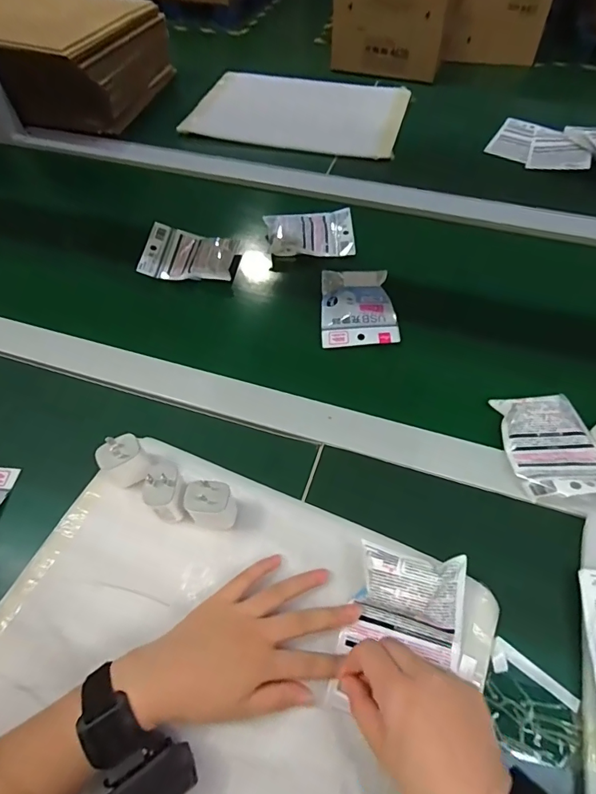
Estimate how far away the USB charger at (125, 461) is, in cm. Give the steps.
Endpoints: (94, 458), (149, 458)
Actual size ≈ 5.5 cm
Size in the image = 149 - 94 = 55 px
Focal length ≈ 450 px
Depth = focal length × actual size / size in the image = 450 × 5.5 / 55 = 45.0 cm
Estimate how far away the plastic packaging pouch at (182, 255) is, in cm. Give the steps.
Endpoints: (140, 255), (231, 275)
Actual size ≈ 13.8 cm
Size in the image = √((231 - 140)² + (275 - 255)²) = 93 px
Depth = focal length × actual size / size in the image = 450 × 13.8 / 93 = 66.8 cm
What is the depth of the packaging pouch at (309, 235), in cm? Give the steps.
Endpoints: (267, 239), (353, 231)
Actual size ≈ 13.4 cm
Size in the image = √((353 - 267)² + (239 - 231)²) = 86 px
Depth = focal length × actual size / size in the image = 450 × 13.4 / 86 = 70.1 cm
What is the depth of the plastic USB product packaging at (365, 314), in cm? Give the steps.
Endpoints: (320, 316), (396, 317)
Actual size ≈ 10.3 cm
Size in the image = √((396 - 320)² + (317 - 316)²) = 76 px
Depth = focal length × actual size / size in the image = 450 × 10.3 / 76 = 61.0 cm
